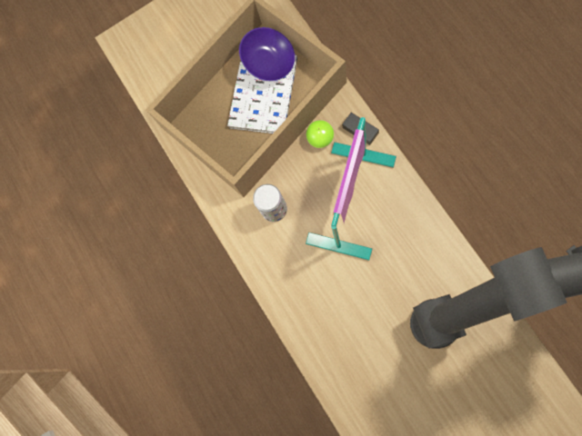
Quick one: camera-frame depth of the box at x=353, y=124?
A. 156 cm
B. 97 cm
A
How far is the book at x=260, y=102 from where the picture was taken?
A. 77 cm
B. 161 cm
B
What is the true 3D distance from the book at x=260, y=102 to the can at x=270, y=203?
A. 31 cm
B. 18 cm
A
